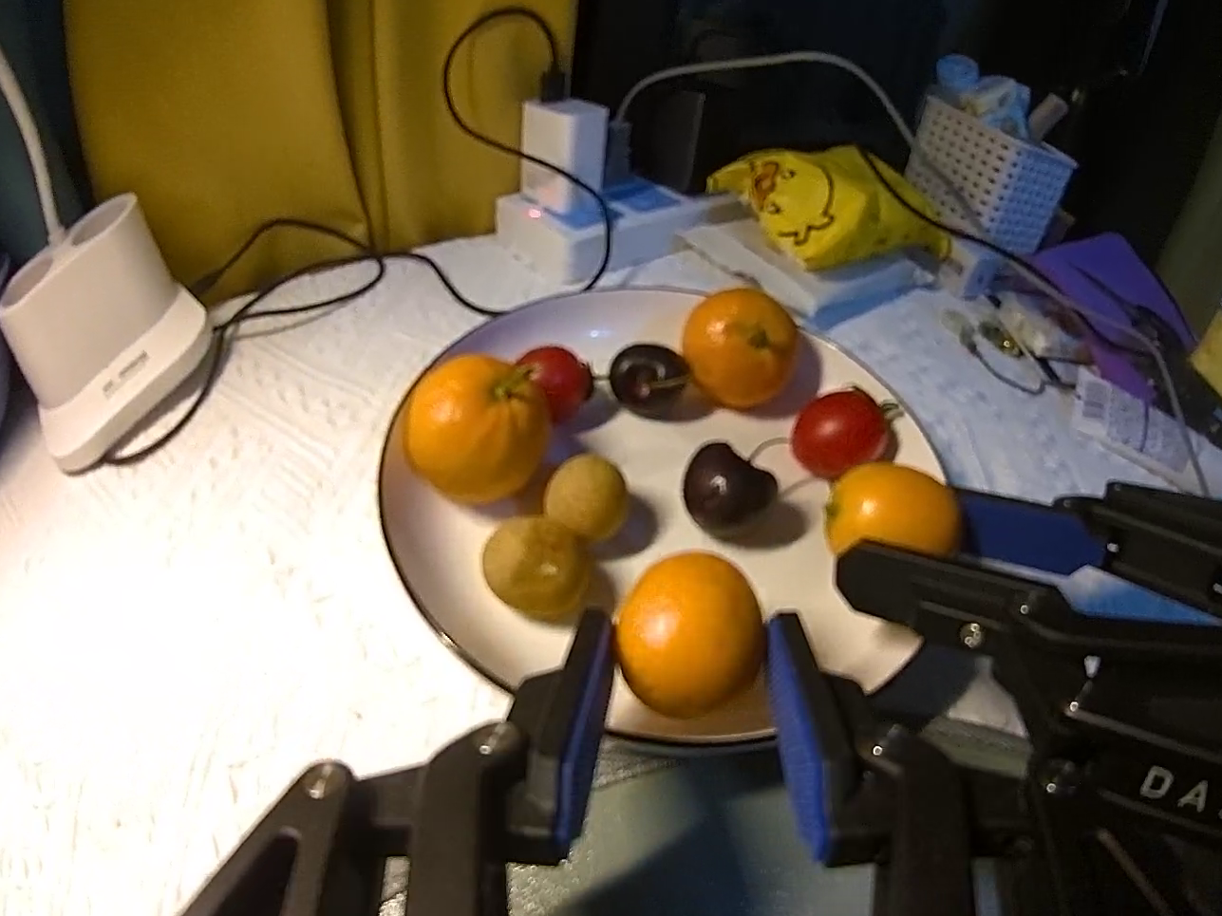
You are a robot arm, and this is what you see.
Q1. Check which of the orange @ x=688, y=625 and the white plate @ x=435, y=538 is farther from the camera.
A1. the white plate

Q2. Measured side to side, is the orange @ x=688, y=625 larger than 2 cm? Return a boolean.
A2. true

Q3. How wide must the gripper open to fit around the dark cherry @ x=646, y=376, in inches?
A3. 1.0 in

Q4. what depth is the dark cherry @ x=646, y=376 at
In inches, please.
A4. 7.8 in

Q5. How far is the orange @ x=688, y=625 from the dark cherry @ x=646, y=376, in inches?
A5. 4.3 in

